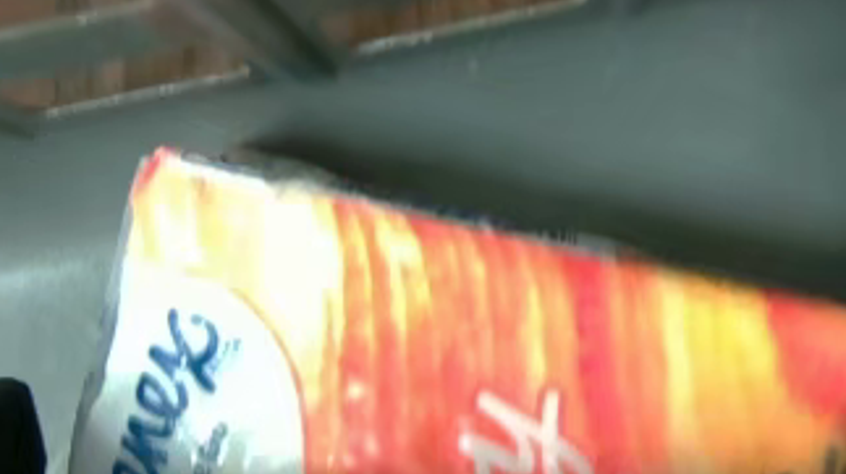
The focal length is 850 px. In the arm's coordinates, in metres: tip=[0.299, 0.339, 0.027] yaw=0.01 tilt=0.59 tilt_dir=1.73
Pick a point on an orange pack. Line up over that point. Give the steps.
Orange pack: at (436, 409)
Where the gripper would land: (429, 432)
Gap right in the picture ~ 0.003 m
Gap up in the picture ~ 0.007 m
Picture right, in the arm's axes = (cos(yaw), sin(yaw)) = (cos(0.01), sin(0.01)) = (1.000, 0.010)
Picture up, in the arm's axes = (-sin(yaw), cos(yaw)) = (-0.010, 1.000)
Move = gap right * picture right + gap up * picture up = 0.003 * (1.000, 0.010) + 0.007 * (-0.010, 1.000) = (0.003, 0.007) m
New position = tip + move = (0.299, 0.339) + (0.003, 0.007) = (0.302, 0.346) m
Length of the move = sqrt(0.003**2 + 0.007**2) = 0.008 m
Lined up already (within 0.02 m)? 0.008 < 0.02, so yes
